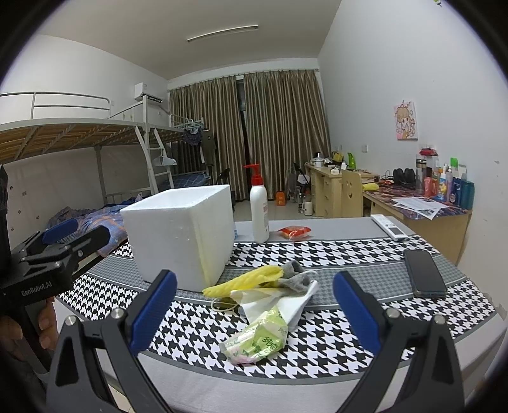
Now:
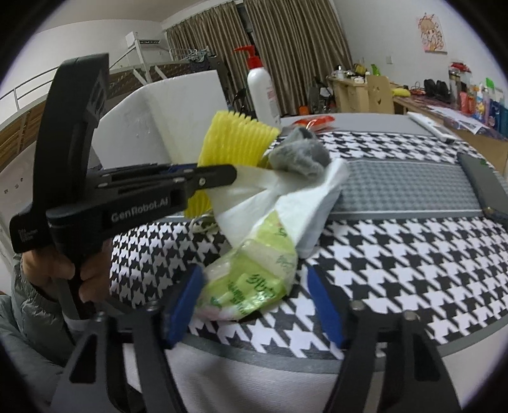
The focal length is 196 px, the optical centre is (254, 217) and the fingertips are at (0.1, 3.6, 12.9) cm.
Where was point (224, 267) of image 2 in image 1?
[248, 334]
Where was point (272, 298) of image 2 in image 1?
[276, 349]
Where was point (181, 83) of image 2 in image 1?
[211, 202]
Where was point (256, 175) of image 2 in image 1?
[265, 289]
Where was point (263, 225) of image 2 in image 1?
[269, 312]
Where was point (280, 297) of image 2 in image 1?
[279, 349]
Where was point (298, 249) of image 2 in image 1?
[288, 326]
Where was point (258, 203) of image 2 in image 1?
[266, 302]
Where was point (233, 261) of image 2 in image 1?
[255, 331]
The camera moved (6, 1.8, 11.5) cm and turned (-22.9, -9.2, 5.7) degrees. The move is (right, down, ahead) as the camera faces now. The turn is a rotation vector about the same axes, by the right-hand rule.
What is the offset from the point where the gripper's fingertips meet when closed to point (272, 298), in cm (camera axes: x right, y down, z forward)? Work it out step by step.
Same point in image 1: (276, 349)
Lens distortion: too large to triangulate
Estimated depth ~ 11.2 cm
Right of the camera ~ 1.1 cm
Down from the camera ~ 5.0 cm
Offset = (right, down, depth) - fingertips = (1.1, 5.0, 11.2) - (0.1, 3.6, 12.9) = (1.0, 1.4, -1.7) cm
Between the fingers? yes
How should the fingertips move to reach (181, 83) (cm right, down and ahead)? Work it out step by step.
Same point in image 1: (211, 202)
Lens distortion: too large to triangulate
Estimated depth ~ 18.8 cm
Right of the camera ~ -9.1 cm
Down from the camera ~ -16.5 cm
Offset = (right, down, depth) - fingertips = (-9.1, -16.5, 18.8) - (0.1, 3.6, 12.9) = (-9.2, -20.1, 5.9) cm
Between the fingers? no
